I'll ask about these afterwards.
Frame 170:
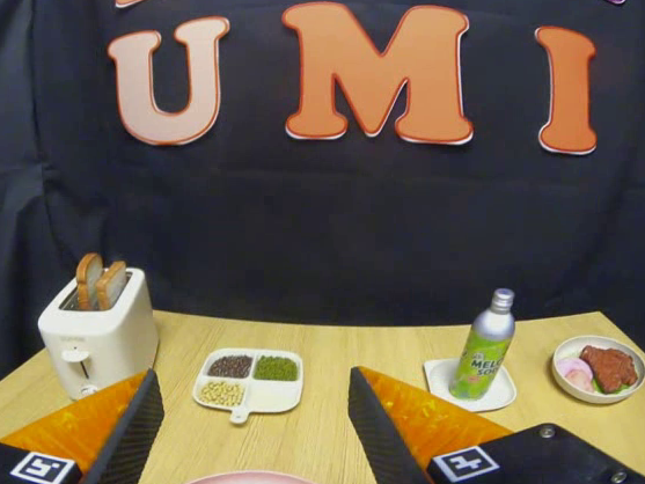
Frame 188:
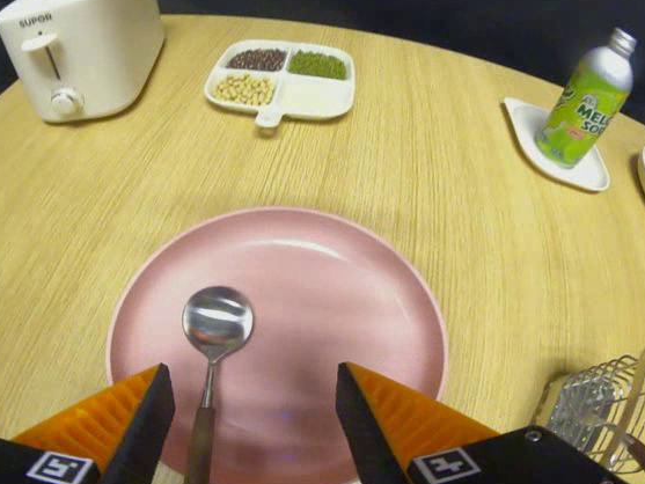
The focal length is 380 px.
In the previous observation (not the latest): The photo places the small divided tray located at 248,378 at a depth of 53.9 centimeters.
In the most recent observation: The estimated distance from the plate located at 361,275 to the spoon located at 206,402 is 13.6 centimeters.
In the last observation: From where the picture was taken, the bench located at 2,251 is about 23.4 centimeters away.
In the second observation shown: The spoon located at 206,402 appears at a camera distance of 18.2 centimeters.
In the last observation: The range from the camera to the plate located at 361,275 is 25.7 centimeters.
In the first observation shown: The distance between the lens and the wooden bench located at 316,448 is 41.4 centimeters.
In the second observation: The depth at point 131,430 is 9.1 centimeters.
